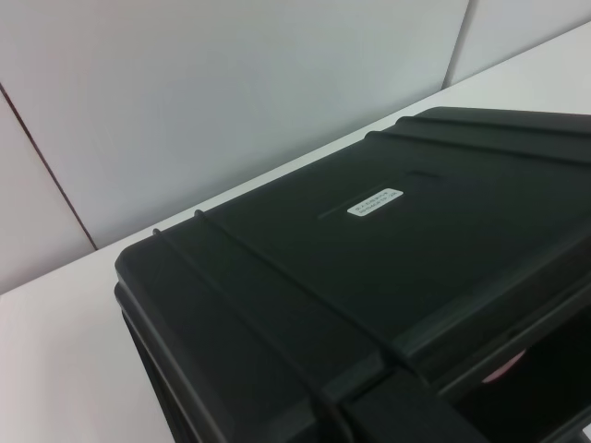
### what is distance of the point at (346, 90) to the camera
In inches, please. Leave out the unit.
20.2

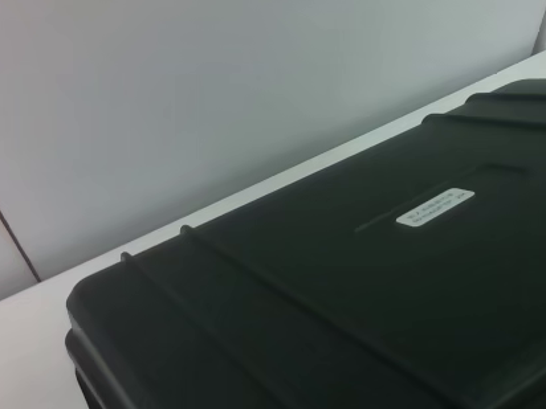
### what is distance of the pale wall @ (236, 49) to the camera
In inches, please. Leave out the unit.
17.4

